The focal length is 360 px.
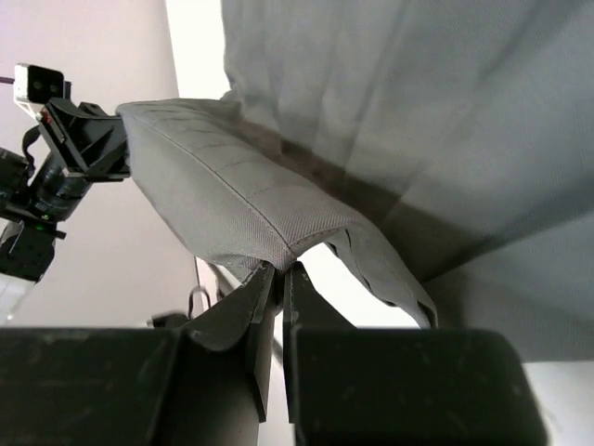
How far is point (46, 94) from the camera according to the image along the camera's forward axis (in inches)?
16.68

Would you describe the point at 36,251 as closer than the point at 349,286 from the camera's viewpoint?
No

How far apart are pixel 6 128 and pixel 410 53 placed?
79.4 centimetres

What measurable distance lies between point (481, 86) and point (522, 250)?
0.261ft

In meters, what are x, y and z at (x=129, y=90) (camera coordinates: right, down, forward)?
(-0.357, -0.293, 0.766)

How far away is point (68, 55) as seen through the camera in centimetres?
70.3

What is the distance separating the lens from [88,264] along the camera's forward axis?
831mm

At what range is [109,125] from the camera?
0.399 metres

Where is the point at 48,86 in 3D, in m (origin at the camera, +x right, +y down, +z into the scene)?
(-0.295, -0.168, 0.426)

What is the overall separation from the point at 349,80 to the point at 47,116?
0.356 m

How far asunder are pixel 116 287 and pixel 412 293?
2.782 feet

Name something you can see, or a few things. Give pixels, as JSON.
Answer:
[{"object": "stitched band", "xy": [241, 210]}]

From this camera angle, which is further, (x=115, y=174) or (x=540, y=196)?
(x=115, y=174)

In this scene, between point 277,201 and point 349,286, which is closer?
point 277,201

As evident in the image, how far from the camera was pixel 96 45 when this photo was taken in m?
0.720

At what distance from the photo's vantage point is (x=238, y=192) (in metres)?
0.190

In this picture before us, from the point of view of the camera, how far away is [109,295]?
0.872m

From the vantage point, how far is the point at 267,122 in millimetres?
348
